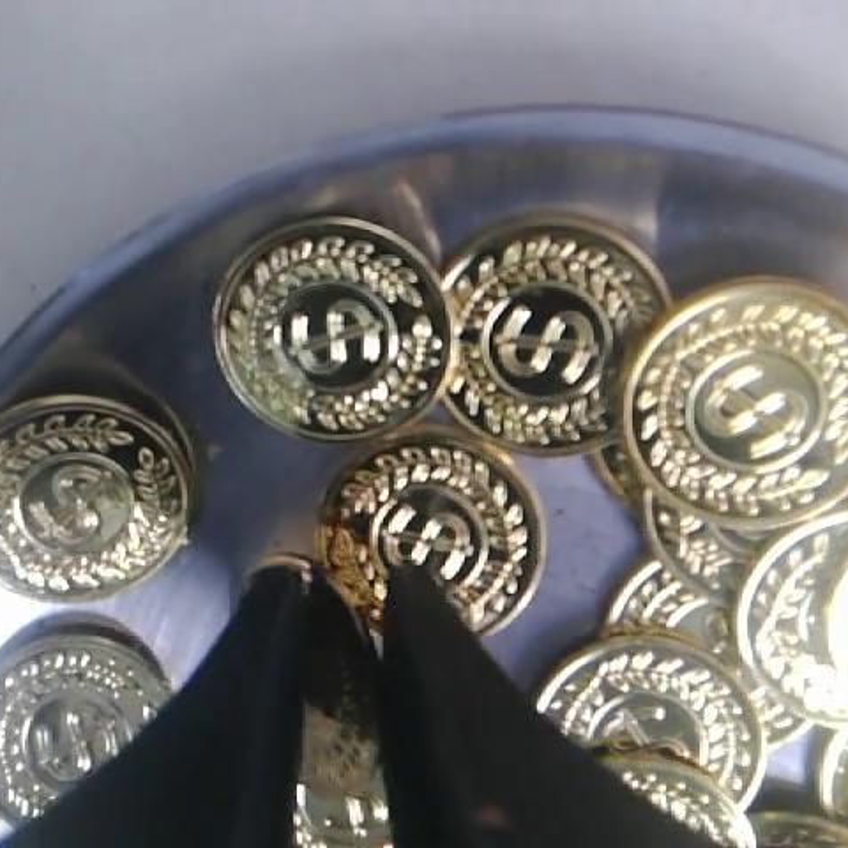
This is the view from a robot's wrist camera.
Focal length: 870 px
Right or left: which way to slide the gripper toward the plate at column 113, row 338?
Left.
Quick check: fingertips to the plate at column 113, row 338, along the approach axis, how far?
1.2 centimetres.
